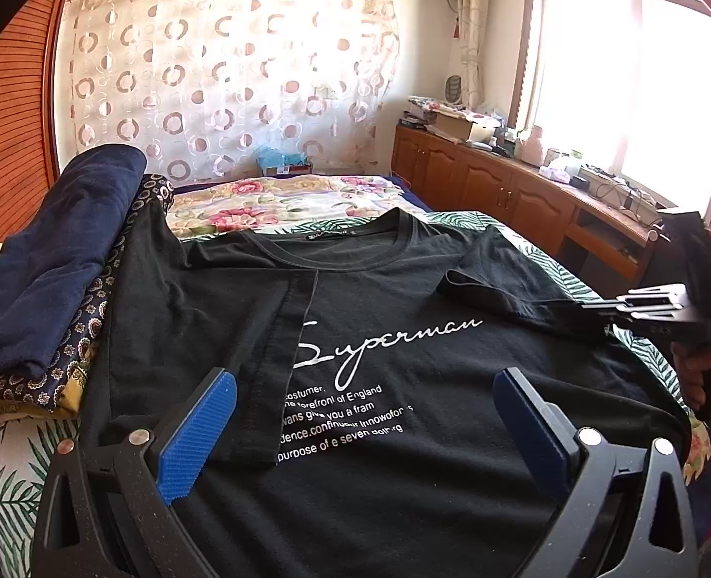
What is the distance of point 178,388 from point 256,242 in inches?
7.05

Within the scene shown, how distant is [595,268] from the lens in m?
1.118

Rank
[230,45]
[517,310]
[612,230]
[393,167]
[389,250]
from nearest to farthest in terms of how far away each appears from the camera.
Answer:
1. [517,310]
2. [389,250]
3. [612,230]
4. [230,45]
5. [393,167]

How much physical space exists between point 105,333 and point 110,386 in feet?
0.120

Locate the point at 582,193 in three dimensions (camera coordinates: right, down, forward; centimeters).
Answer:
(102.1, -43.0, 106.4)

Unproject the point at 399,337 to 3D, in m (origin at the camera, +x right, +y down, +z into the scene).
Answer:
(0.033, 0.037, 0.230)

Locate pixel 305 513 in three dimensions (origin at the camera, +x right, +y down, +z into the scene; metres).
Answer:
(-0.025, 0.109, 0.120)

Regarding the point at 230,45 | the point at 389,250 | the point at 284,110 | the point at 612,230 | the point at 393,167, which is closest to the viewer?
the point at 389,250

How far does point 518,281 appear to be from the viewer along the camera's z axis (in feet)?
1.031

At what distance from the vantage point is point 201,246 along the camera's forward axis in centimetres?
27.8

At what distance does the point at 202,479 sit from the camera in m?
0.122

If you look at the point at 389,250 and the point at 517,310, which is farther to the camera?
the point at 389,250

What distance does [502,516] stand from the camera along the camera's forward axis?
0.392 ft

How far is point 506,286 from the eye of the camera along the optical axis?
0.303 m

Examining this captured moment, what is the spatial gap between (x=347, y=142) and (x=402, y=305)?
6.369 ft

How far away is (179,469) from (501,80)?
7.246 ft

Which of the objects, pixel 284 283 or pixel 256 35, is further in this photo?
pixel 256 35

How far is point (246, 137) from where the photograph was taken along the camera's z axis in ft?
5.449

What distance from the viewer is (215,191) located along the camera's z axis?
1.158 metres

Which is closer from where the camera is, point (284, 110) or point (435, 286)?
point (435, 286)

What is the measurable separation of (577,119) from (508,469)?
1.888 meters

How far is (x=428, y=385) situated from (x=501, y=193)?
1438 millimetres

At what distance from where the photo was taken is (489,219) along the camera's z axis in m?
0.469
